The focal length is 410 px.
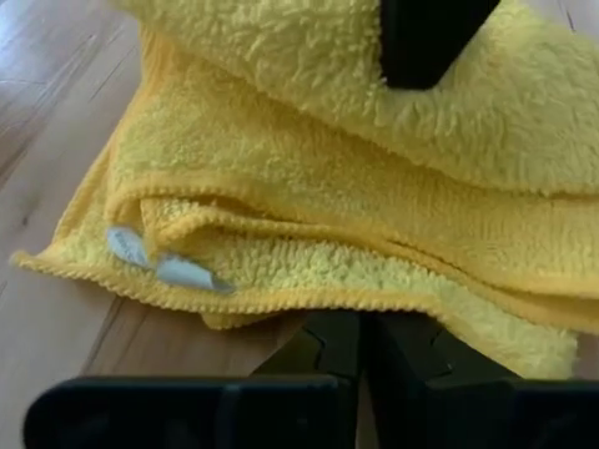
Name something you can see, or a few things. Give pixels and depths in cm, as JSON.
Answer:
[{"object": "small pale tag", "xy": [165, 265], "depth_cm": 9.8}]

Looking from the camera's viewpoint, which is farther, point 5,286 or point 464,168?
point 5,286

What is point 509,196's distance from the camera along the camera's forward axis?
9.2cm

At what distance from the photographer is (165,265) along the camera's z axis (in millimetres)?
98

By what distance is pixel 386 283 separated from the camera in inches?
3.59

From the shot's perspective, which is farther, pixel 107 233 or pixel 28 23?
pixel 28 23

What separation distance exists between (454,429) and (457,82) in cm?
6.8

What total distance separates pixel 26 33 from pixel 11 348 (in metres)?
0.119

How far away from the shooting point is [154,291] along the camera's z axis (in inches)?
3.95

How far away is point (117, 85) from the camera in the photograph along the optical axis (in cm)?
14.7

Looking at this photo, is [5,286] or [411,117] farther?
[5,286]

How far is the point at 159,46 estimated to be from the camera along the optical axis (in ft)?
0.326

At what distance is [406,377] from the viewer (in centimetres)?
6.3

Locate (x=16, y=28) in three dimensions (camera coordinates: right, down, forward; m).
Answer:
(-0.105, -0.073, 0.158)

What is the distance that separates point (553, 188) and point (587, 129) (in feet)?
0.051

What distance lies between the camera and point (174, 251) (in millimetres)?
97

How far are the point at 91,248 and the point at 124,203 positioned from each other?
0.060 ft

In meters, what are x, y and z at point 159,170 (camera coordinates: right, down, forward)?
(-0.032, -0.013, 0.096)
